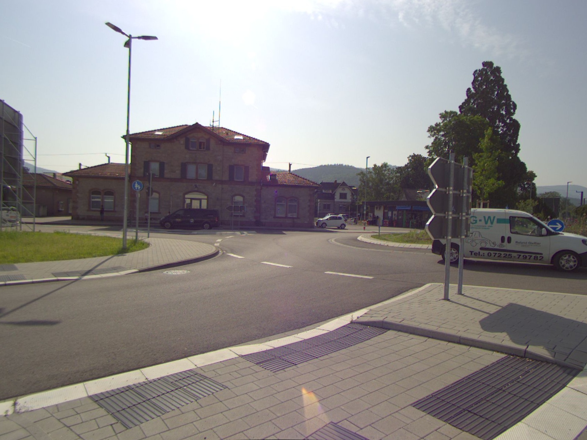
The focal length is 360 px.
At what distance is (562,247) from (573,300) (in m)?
5.79

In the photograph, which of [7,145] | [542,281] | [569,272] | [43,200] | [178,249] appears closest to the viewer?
[542,281]

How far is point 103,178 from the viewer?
37.7 metres

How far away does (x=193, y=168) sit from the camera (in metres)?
38.5

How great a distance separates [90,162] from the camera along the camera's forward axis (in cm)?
3880

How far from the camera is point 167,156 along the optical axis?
38181mm

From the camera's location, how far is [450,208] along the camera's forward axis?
7016 millimetres

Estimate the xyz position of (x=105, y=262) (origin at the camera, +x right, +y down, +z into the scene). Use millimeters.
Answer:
(-5417, 1169, 10185)

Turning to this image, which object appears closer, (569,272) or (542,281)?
(542,281)

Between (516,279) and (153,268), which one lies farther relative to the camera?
(153,268)

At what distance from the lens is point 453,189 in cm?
702

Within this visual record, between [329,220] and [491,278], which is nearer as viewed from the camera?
[491,278]

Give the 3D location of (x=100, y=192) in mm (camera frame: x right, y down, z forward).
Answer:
(-20553, -2788, 37729)

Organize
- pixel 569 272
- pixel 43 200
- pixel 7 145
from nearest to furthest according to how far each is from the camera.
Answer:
pixel 569 272, pixel 7 145, pixel 43 200

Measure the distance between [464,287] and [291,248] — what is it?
9.61 metres

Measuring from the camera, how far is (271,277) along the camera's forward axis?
8781 millimetres

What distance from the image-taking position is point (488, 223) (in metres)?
11.9

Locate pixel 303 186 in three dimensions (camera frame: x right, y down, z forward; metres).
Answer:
(1.08, -3.62, 40.42)

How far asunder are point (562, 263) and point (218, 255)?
1129 cm

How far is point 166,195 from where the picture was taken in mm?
38258

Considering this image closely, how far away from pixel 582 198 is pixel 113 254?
2921cm

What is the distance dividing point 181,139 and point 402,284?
3478 cm

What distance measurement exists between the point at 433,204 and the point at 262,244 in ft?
38.7
